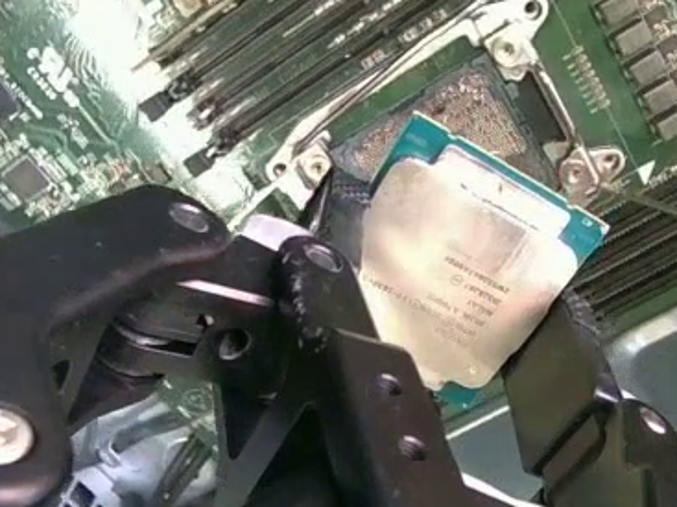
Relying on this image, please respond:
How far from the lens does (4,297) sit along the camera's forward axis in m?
0.08

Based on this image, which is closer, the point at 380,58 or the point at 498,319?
the point at 498,319

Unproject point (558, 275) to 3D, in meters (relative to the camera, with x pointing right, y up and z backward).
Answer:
(0.044, -0.004, -0.143)

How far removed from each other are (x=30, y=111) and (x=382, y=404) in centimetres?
20.5

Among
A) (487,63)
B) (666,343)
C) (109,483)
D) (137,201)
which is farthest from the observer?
(109,483)

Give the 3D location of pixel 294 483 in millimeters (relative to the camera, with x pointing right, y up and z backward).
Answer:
(-5, -25, -78)

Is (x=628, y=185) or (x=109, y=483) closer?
(x=628, y=185)

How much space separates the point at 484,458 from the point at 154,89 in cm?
17.0

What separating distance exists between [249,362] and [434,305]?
0.05m

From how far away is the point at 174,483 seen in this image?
12.66 inches

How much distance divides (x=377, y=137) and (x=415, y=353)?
10.4cm

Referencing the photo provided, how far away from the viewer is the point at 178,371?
0.352 ft

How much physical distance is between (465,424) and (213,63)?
0.527 feet

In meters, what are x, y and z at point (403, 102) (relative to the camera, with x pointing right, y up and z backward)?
(0.021, 0.048, -0.235)

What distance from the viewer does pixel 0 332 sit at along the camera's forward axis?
7.5cm

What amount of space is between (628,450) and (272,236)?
0.223ft

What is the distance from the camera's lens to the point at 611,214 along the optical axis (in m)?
0.25

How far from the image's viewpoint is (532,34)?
0.734ft

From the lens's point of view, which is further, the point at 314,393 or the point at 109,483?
the point at 109,483

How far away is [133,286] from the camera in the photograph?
0.09 meters

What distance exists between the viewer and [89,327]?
8.9 cm

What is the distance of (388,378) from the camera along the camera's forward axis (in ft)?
0.29

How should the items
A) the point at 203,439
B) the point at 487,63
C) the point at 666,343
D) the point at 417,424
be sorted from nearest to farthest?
the point at 417,424
the point at 487,63
the point at 666,343
the point at 203,439
